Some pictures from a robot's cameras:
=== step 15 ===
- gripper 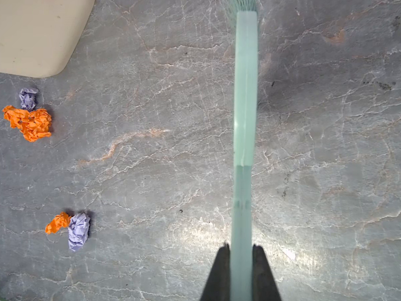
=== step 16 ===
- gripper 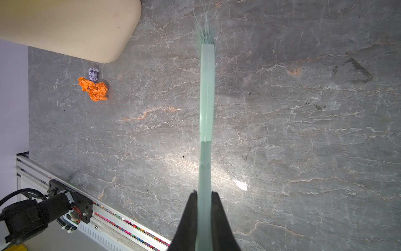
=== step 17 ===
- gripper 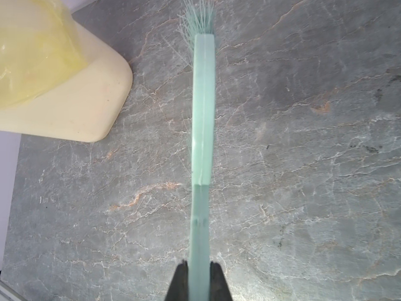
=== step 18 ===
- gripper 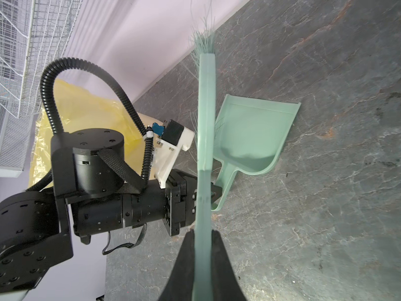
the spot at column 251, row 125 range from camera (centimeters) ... 31.3
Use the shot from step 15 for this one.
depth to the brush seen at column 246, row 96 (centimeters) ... 9.3
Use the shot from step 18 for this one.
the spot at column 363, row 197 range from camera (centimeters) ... 20.2
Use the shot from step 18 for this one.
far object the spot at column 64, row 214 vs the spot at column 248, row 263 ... spot at column 248, row 263
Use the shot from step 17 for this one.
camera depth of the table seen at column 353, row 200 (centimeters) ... 24.0
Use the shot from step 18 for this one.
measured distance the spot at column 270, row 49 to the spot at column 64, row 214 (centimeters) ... 38.2
